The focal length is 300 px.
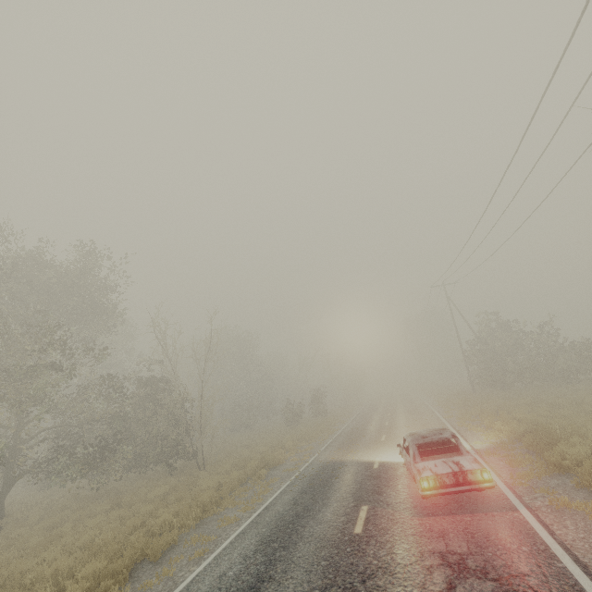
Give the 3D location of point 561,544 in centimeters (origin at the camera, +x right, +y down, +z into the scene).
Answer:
(480, 450, 536)

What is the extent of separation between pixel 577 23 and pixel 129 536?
1934 centimetres

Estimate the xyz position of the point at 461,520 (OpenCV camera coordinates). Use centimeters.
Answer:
(368, 500, 660)

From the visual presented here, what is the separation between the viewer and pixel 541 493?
757cm

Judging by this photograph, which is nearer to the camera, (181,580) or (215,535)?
(181,580)

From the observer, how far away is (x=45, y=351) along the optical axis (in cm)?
1313

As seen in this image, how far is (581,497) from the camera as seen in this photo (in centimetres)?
705

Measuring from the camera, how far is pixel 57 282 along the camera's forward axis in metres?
17.0

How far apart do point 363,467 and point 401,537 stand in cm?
577

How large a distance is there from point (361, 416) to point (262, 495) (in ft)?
61.8

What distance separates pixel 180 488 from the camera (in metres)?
13.9

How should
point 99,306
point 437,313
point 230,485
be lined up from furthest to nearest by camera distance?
point 437,313
point 99,306
point 230,485

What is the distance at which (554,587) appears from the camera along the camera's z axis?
4.36 meters

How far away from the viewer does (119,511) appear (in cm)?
1166

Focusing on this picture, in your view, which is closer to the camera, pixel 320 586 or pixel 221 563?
pixel 320 586

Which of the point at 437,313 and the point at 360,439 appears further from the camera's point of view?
the point at 437,313

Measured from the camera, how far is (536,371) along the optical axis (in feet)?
79.0

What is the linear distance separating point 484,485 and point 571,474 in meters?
3.76

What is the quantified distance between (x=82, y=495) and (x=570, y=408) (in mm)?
26879

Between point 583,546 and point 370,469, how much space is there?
6.77 meters

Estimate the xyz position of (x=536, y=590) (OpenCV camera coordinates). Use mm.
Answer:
(3542, 4331, 4352)

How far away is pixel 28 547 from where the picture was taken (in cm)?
1059

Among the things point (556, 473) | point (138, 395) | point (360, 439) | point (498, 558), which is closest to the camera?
point (498, 558)
